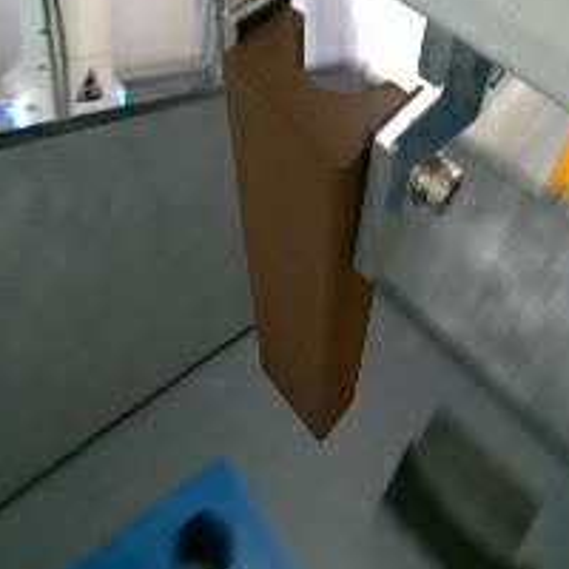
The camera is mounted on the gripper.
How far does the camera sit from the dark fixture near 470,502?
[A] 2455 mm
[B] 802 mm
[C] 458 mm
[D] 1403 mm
[C] 458 mm
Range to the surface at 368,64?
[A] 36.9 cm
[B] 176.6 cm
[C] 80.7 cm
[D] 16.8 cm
[C] 80.7 cm
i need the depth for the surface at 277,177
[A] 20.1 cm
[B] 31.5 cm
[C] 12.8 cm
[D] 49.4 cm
[C] 12.8 cm
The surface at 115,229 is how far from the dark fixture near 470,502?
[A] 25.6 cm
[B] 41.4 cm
[B] 41.4 cm
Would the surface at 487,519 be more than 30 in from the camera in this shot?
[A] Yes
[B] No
[B] No
